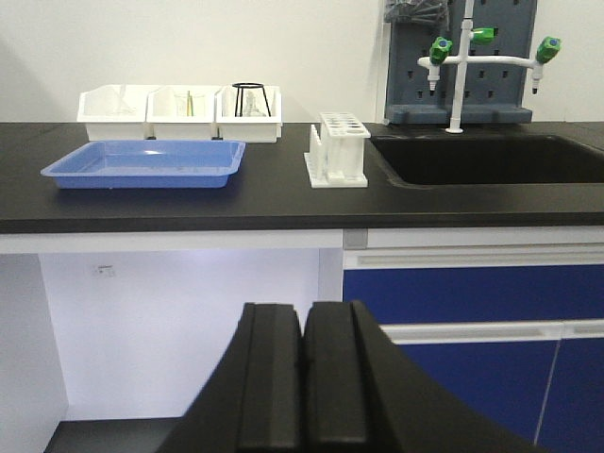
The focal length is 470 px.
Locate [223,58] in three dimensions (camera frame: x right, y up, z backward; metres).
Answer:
(-0.224, 0.434, -1.323)

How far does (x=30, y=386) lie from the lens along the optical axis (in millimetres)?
1071

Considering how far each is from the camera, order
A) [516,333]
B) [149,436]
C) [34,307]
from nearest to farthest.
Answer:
[516,333]
[34,307]
[149,436]

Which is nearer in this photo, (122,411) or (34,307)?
(34,307)

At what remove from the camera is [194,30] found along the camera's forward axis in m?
1.294

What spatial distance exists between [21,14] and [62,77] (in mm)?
186

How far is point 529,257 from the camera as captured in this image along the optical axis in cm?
77.1

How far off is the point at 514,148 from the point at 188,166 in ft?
2.737

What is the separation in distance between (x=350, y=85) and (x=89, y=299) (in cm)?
91.1

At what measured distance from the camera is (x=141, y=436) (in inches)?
49.21

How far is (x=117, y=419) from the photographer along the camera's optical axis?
1295 millimetres

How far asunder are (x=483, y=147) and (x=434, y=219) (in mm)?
598

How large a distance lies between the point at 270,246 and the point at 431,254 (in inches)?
10.32

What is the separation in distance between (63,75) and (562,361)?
1398 millimetres

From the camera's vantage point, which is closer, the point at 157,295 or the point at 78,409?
the point at 157,295

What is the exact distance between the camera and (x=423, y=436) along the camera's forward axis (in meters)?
0.067

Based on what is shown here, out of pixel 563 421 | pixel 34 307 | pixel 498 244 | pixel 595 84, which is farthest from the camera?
pixel 595 84

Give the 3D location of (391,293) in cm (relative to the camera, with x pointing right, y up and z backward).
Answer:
(14.8, -13.6, -78.0)

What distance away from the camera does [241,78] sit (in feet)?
4.410

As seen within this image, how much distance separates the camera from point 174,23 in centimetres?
128.6

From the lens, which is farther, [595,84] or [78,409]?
[595,84]

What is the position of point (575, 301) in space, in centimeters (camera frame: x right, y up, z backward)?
(46.8, -15.4, -80.7)

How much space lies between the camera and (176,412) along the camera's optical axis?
1.289m
